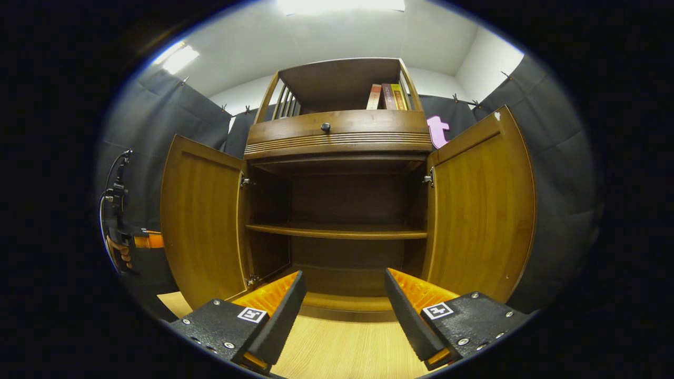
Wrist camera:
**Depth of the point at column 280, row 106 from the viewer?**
approximately 0.752 meters

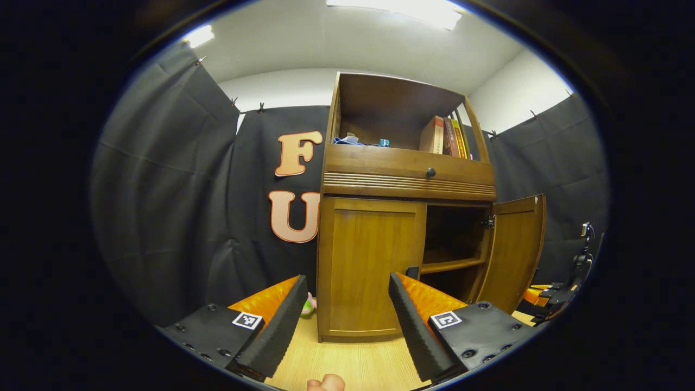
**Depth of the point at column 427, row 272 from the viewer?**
approximately 0.422 meters

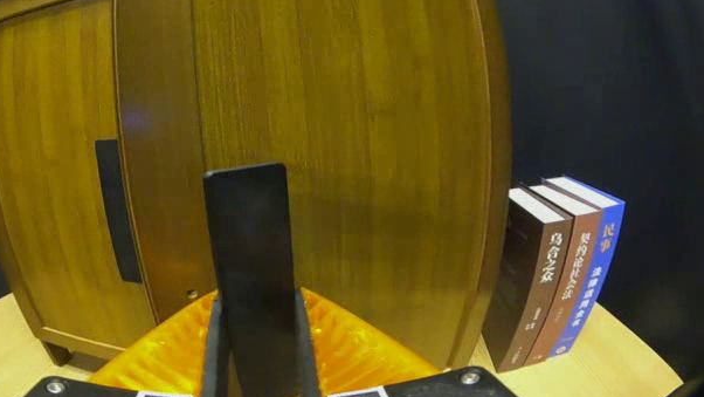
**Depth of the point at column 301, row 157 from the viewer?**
approximately 0.204 meters

